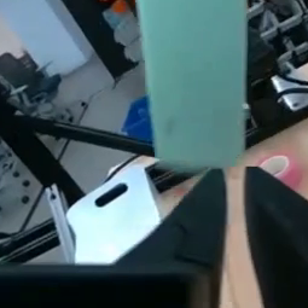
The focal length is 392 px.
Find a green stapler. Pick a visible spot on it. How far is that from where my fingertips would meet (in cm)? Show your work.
Where the fingertips would meet: at (232, 182), depth ~ 10.9 cm
Green stapler: at (187, 29), depth ~ 10.8 cm
Ahead = object depth - fingertip depth = 10.8 - 10.9 = -0.1 cm
Right of the fingertips ~ -1.3 cm
Down from the fingertips ~ -4.2 cm
Straight-line distance = sqrt(ahead**2 + right**2 + down**2) = sqrt((-0.1)**2 + (-1.3)**2 + (-4.2)**2) = 4.4 cm
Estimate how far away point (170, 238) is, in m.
0.065
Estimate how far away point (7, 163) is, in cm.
367.7
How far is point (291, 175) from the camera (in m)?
0.501
